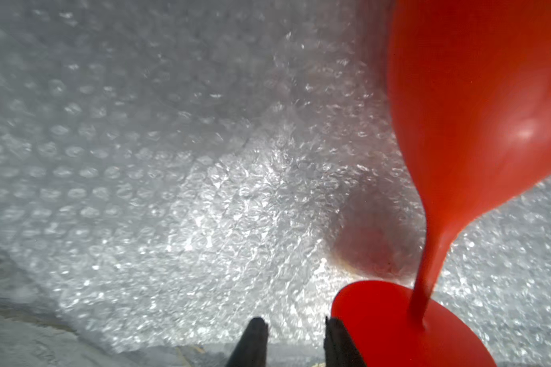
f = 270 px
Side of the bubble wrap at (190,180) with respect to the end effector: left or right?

left

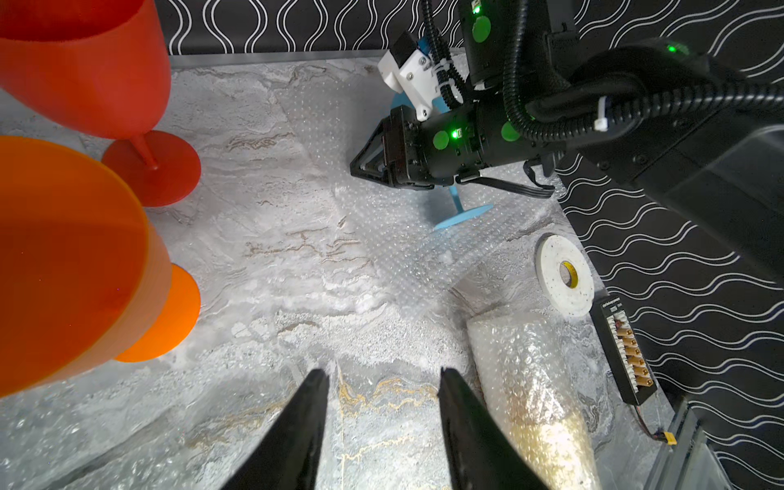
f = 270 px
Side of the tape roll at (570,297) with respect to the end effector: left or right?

right

